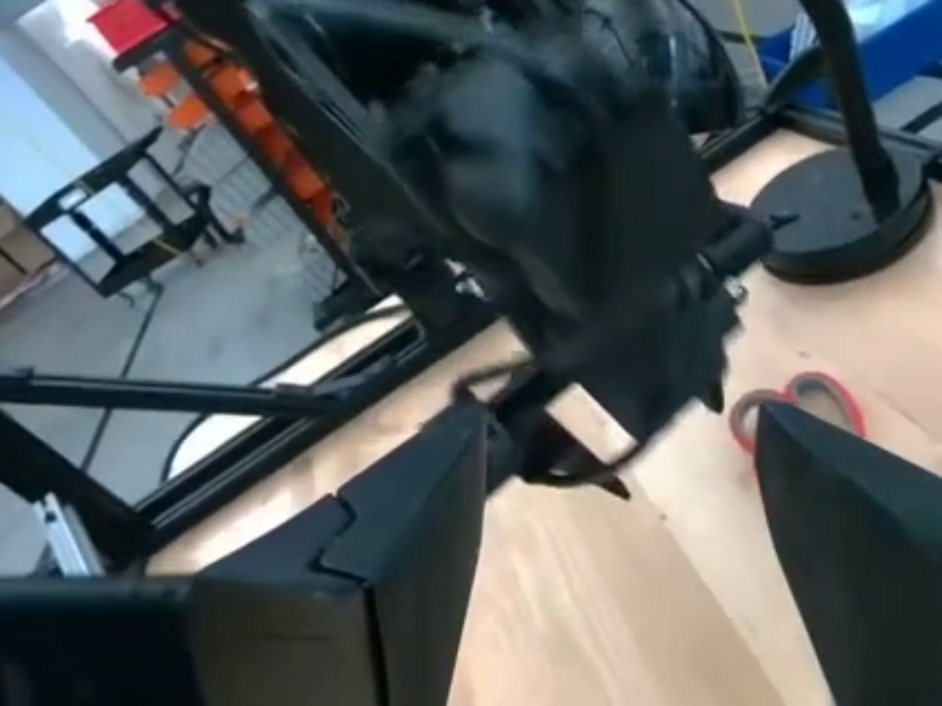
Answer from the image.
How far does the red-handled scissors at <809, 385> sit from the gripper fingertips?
0.353 m
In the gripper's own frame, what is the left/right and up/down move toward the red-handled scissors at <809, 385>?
right: 0.145 m / down: 0.137 m
